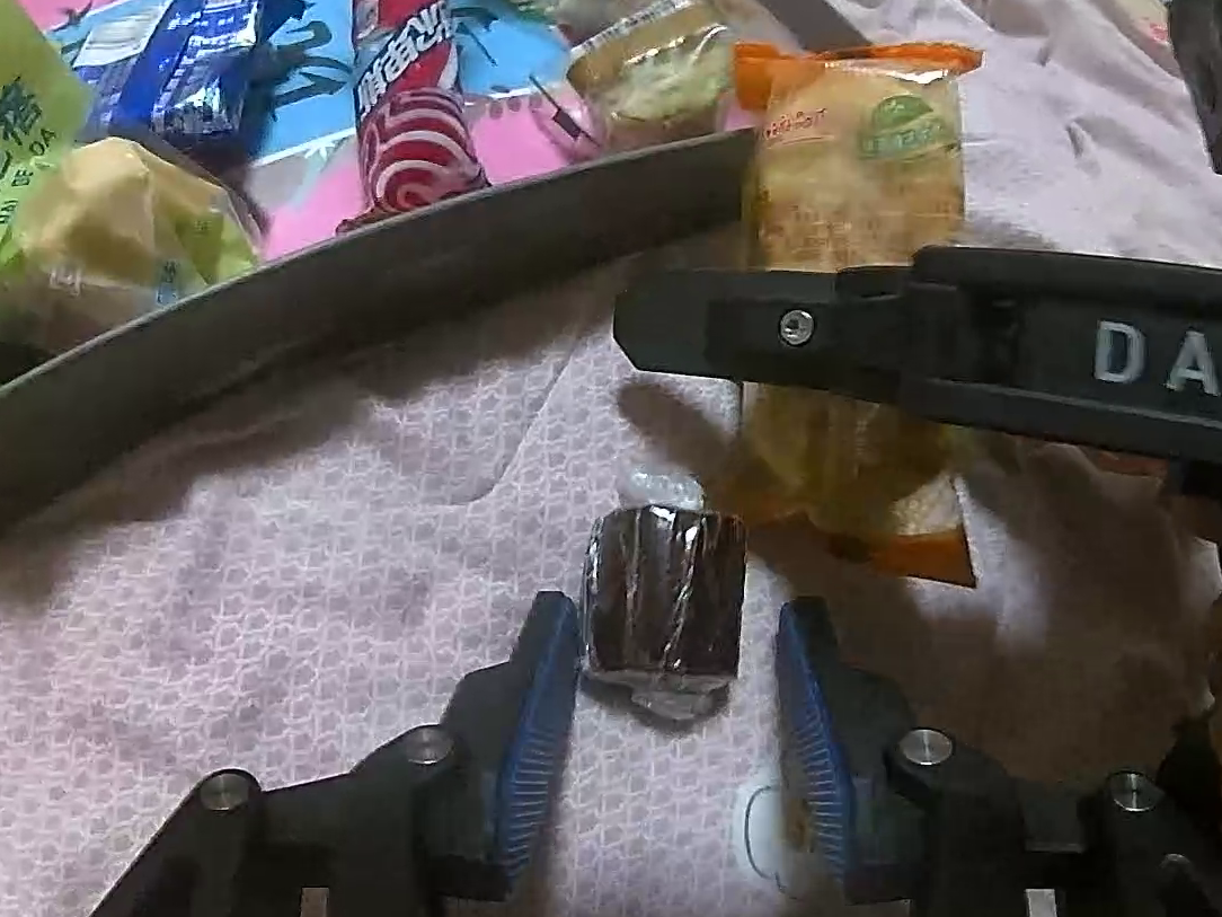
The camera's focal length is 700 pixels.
The camera sees the small dark brown wrapped snack seen at (665,607) at a depth of 0.109 m.
A straight line from the small dark brown wrapped snack seen at (665,607) to the box seen at (271,328) would be 0.081 m long.
The width of the small dark brown wrapped snack seen at (665,607) is 0.026 m.
